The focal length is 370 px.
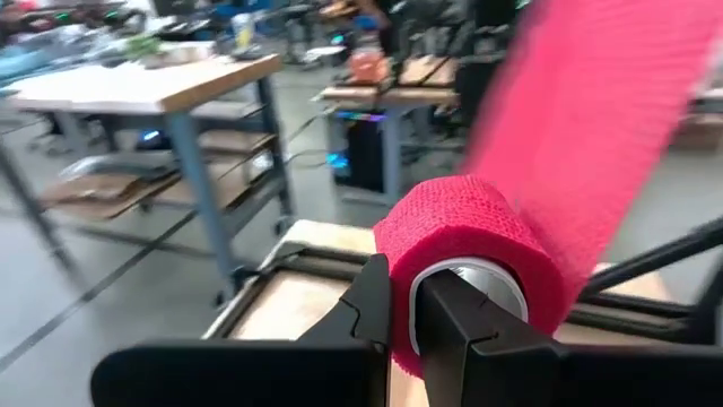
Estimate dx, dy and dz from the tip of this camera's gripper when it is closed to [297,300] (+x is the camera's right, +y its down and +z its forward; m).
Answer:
(-0.134, 0.156, 0.575)

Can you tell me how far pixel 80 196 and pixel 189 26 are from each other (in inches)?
92.37

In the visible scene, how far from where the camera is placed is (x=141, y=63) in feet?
5.142

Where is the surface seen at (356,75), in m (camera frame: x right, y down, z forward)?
(-0.044, -0.778, 2.169)

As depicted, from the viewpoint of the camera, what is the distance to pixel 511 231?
91 mm

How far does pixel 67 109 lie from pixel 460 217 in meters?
1.588

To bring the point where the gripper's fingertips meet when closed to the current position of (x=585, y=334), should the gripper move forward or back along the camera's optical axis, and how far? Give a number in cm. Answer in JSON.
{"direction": "forward", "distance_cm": 47.7}

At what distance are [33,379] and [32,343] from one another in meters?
0.234

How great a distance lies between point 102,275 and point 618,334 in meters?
2.379

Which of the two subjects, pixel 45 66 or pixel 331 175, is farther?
pixel 331 175

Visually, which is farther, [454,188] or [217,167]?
[217,167]

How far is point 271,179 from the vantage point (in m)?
1.897

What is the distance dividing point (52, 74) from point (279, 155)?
3.255 ft

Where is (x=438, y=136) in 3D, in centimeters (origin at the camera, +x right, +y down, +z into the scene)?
(66.9, -62.5, 326.4)

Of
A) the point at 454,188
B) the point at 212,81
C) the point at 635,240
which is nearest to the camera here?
the point at 454,188

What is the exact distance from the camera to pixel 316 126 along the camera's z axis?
3707 millimetres

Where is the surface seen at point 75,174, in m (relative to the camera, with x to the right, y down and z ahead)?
(-1.616, -0.178, 2.025)

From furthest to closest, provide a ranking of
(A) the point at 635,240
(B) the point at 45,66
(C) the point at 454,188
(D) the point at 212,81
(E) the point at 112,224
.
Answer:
(E) the point at 112,224
(A) the point at 635,240
(B) the point at 45,66
(D) the point at 212,81
(C) the point at 454,188

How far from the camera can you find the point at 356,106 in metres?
2.223

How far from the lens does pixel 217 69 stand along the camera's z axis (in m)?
1.472

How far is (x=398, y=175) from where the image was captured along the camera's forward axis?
2308 millimetres

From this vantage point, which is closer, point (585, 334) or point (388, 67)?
point (585, 334)

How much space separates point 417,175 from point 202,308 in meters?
1.657

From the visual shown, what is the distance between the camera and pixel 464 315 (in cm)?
6.6

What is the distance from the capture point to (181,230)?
2362mm

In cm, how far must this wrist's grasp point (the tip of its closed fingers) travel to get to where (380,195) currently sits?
236.9

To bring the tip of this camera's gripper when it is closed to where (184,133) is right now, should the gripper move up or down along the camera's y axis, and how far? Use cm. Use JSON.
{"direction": "up", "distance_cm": 27.2}
